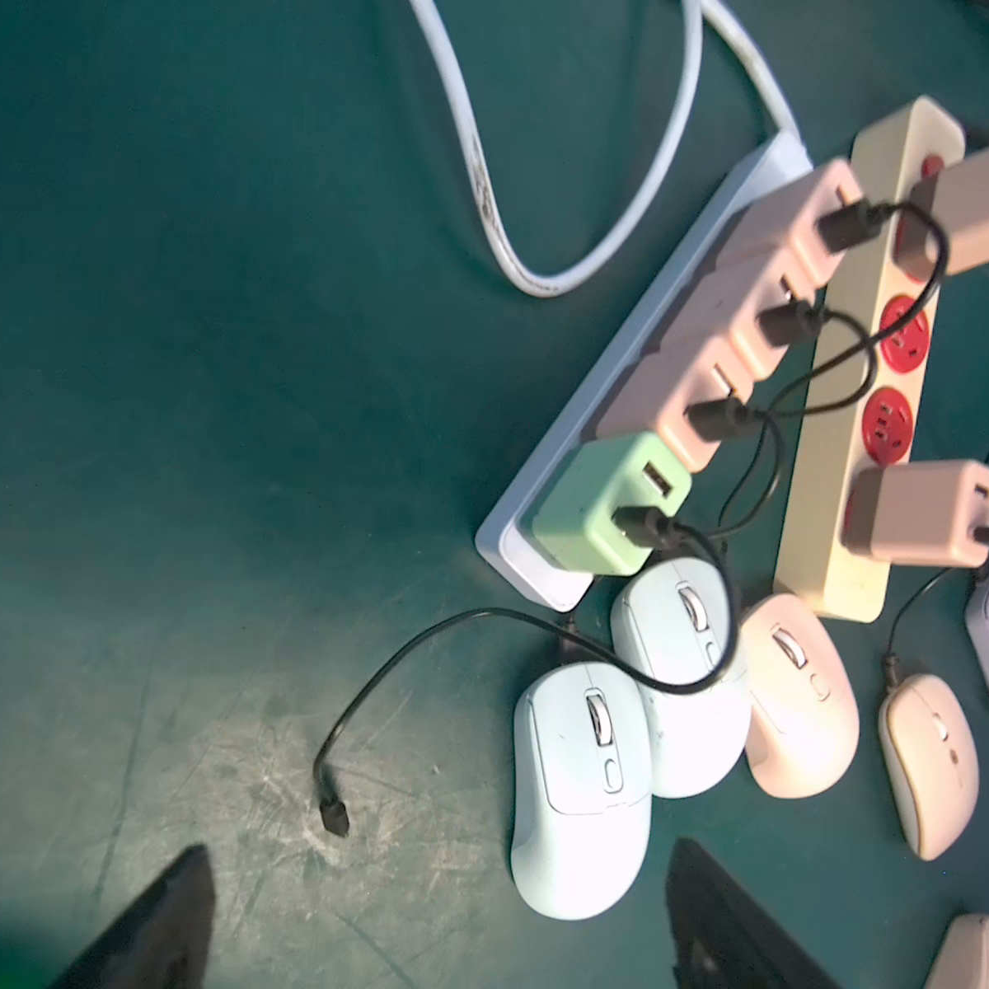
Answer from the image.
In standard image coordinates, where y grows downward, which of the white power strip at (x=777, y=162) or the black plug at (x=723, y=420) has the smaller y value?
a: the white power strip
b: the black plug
a
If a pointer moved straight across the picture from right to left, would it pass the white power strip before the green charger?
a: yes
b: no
a
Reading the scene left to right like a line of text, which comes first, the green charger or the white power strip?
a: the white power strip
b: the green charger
b
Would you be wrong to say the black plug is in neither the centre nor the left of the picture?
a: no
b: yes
a
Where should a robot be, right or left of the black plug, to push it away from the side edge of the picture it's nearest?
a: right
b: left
a
